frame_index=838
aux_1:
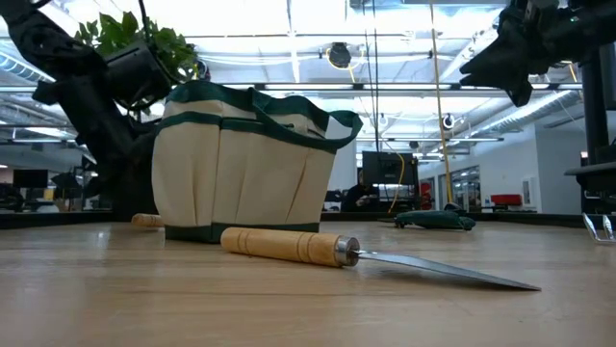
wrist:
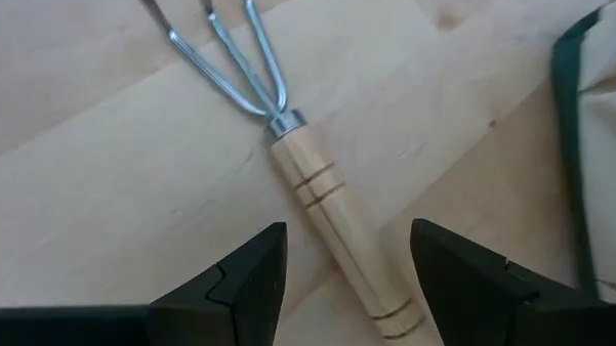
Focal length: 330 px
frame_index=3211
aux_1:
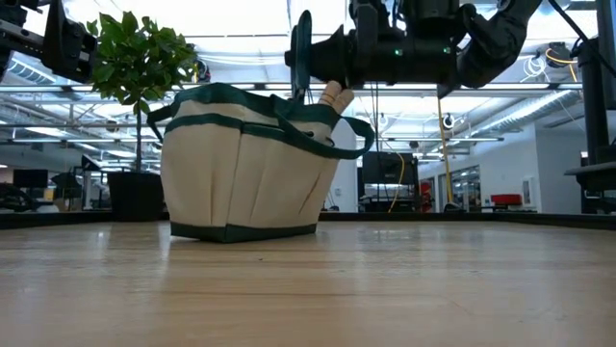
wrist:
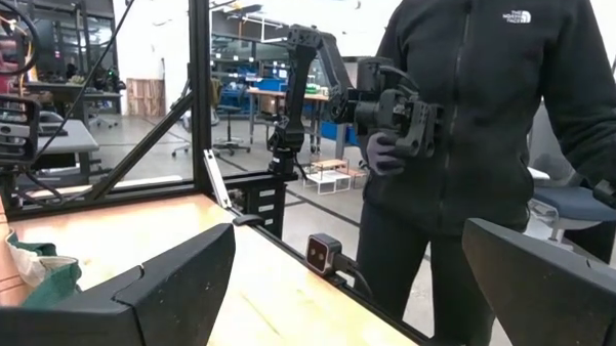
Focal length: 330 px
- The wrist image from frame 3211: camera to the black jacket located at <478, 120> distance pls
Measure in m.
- 0.519 m.
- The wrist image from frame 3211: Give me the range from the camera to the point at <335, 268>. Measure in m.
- Estimated at 0.460 m.
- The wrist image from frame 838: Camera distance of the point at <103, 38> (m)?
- 0.109 m from the camera.
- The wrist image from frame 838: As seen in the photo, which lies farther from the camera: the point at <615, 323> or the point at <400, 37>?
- It would be the point at <400, 37>.
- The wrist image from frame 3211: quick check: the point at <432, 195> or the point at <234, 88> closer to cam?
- Going with the point at <432, 195>.
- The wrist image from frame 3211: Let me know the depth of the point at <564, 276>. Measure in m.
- It's 0.066 m away.
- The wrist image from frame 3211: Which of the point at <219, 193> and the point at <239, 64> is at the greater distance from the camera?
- The point at <239, 64>, by depth.
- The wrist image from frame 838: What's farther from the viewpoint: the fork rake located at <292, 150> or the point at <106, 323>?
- That would be the fork rake located at <292, 150>.
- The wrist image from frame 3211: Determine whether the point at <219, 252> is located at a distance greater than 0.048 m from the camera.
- yes
